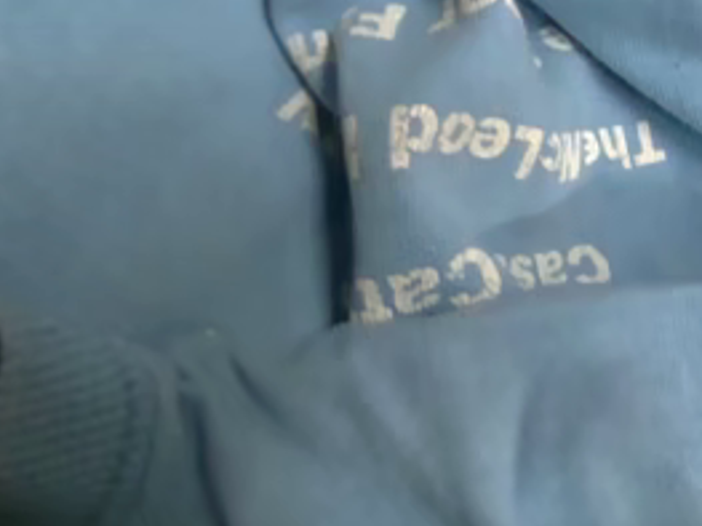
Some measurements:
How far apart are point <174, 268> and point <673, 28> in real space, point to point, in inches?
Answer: 4 inches
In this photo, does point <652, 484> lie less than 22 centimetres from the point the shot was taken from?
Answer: yep
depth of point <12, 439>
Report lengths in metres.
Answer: 0.10 metres
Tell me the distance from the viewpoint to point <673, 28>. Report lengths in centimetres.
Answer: 15 centimetres
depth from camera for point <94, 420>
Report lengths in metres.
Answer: 0.11 metres
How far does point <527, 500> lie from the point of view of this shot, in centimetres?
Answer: 13 centimetres
